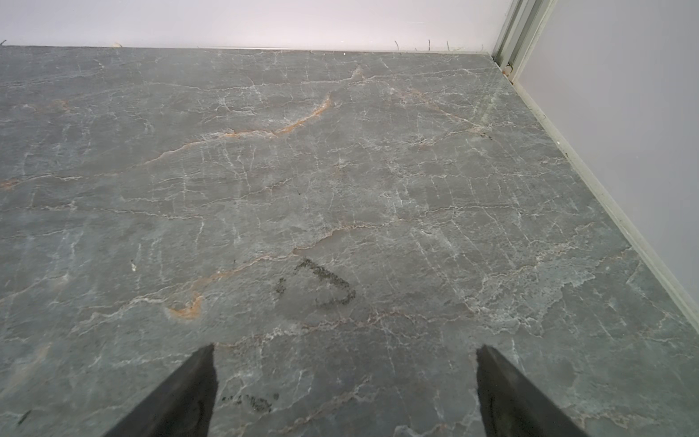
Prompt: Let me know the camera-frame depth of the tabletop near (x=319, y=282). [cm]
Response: ~19.4cm

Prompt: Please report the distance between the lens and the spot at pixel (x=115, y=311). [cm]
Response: ~17.6cm

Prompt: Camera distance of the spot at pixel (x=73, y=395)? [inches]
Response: ~6.0in

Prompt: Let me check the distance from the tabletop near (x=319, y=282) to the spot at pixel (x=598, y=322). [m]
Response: ~0.173m

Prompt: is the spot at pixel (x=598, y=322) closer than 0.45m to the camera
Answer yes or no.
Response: yes

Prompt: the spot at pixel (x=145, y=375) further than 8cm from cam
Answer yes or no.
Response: yes

